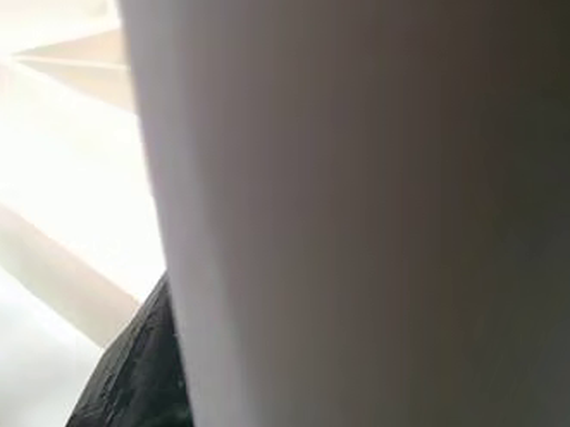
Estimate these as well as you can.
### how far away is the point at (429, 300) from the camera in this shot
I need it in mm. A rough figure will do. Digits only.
52

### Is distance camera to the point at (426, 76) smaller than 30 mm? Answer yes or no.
no

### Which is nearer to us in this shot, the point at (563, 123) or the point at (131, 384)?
point at (563, 123)

